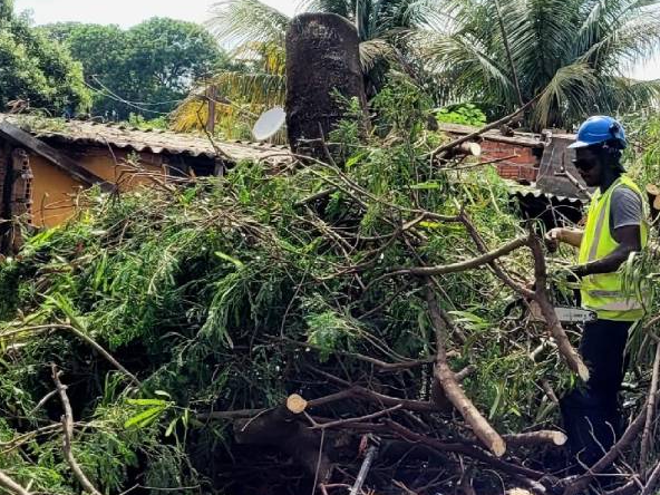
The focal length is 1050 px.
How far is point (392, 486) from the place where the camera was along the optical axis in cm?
457

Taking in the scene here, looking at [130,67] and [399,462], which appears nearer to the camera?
[399,462]

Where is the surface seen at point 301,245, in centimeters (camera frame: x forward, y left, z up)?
(491, 13, 1)

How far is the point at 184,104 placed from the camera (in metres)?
18.6

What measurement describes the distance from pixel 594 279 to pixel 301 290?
1.36 metres

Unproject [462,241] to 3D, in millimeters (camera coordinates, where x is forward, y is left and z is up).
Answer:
(4890, -622, 29)

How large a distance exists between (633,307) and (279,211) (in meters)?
1.73

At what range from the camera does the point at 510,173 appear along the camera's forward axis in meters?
9.63

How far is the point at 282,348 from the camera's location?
4758 millimetres

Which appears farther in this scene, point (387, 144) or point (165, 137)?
point (165, 137)

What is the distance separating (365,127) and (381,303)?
116 centimetres

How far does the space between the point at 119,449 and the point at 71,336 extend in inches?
42.5

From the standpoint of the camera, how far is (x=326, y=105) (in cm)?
593

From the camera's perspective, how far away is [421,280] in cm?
478

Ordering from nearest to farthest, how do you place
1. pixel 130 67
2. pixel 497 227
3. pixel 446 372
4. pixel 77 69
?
1. pixel 446 372
2. pixel 497 227
3. pixel 77 69
4. pixel 130 67

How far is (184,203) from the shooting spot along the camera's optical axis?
5408 mm

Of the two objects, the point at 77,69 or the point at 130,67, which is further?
the point at 130,67

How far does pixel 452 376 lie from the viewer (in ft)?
14.4

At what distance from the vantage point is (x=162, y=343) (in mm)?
5011

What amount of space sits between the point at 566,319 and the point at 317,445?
1265 mm

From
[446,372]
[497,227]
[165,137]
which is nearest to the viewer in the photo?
[446,372]

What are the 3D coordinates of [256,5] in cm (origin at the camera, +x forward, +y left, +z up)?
(2211, 153, 511)

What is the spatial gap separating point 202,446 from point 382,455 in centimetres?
83
